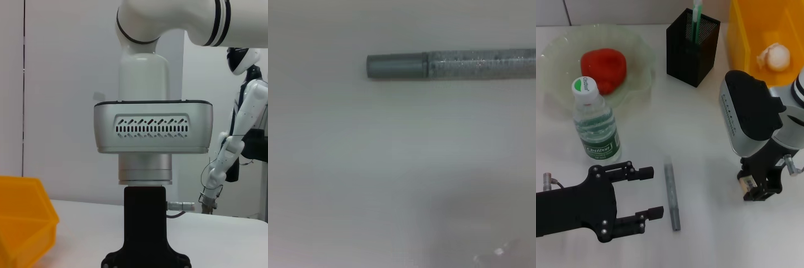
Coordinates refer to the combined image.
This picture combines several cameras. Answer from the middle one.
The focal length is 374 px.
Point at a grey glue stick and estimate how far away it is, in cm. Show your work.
Location: (470, 65)
Edge pixels: (473, 50), (474, 79)
Apparent size = sqrt((474 - 473)^2 + (79 - 50)^2) = 29 px
True size ≈ 1.5 cm
Depth = focal length * true size / apparent size = 374 * 1.5 / 29 = 19.3 cm
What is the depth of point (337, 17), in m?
0.217
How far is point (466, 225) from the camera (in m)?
0.191
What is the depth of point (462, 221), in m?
0.192
